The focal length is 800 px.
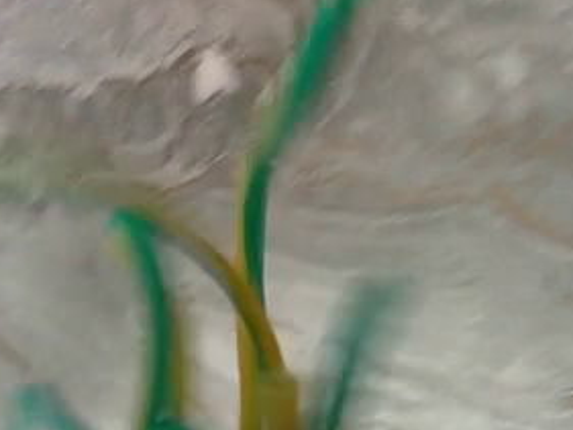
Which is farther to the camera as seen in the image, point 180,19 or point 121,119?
point 121,119

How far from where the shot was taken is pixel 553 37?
18.2cm

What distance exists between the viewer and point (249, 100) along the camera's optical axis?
0.25 metres

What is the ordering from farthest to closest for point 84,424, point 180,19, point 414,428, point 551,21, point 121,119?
point 84,424 > point 121,119 > point 180,19 > point 414,428 > point 551,21

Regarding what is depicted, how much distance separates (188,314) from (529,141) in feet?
0.45

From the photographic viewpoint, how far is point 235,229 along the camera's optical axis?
257 millimetres

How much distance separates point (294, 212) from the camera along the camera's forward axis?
0.785ft

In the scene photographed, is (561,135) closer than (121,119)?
Yes

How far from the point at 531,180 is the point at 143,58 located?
0.505 feet

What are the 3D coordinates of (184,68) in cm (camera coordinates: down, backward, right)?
(-5.1, -27.2, -3.5)

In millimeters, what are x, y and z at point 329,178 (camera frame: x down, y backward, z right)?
(-10, -229, 11)

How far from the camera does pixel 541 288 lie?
0.19 meters

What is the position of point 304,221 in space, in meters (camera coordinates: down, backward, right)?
(0.002, -0.237, 0.005)

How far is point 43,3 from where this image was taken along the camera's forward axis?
0.34 meters

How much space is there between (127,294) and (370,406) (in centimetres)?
11.8

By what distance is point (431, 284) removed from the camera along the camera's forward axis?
20.8 centimetres

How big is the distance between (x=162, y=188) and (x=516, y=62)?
13.8cm

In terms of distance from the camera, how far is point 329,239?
0.23 m

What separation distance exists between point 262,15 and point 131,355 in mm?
141

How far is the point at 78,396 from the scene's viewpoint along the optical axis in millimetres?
335

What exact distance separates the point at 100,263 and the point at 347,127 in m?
0.14

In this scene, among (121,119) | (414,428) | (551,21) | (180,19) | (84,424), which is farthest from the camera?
(84,424)

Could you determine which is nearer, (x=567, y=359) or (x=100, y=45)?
(x=567, y=359)
